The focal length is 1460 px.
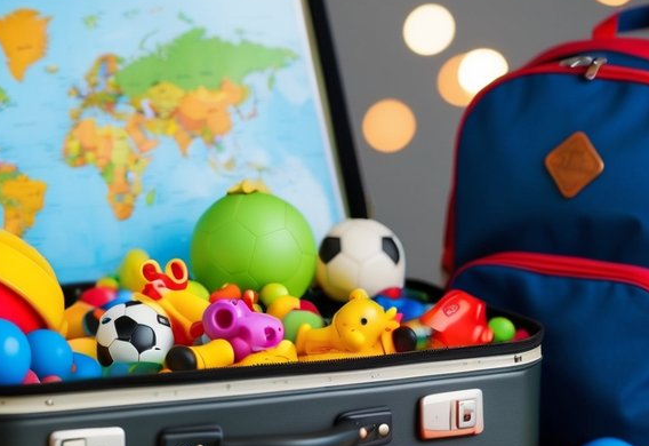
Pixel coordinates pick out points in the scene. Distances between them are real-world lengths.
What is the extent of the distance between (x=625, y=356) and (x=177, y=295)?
1.46ft

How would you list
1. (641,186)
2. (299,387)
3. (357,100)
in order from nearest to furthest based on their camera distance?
(299,387) < (641,186) < (357,100)

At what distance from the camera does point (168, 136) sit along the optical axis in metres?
1.74

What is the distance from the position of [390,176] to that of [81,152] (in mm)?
912

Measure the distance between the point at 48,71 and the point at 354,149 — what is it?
37 centimetres

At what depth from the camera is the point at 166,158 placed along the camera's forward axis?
5.68ft

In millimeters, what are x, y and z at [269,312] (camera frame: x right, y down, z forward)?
(-57, 92, 1501)

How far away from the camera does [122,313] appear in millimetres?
1362

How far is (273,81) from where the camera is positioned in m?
1.80

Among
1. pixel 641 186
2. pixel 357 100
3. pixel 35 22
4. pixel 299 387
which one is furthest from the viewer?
pixel 357 100

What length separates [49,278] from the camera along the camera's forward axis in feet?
4.36

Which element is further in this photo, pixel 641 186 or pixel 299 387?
pixel 641 186

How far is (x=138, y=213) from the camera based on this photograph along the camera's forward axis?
1706mm

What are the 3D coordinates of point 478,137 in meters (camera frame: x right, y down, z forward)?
(0.17, -0.09, 1.58)

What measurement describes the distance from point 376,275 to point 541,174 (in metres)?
0.21

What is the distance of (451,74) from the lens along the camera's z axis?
2472mm

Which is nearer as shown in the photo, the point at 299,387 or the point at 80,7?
the point at 299,387

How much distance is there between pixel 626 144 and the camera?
1458 mm

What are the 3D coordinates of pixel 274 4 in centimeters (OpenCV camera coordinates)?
(-6, -27, 182)

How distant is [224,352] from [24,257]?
20 centimetres

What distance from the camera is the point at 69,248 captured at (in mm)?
1673

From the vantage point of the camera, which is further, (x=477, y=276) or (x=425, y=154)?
(x=425, y=154)

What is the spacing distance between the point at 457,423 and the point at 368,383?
10cm
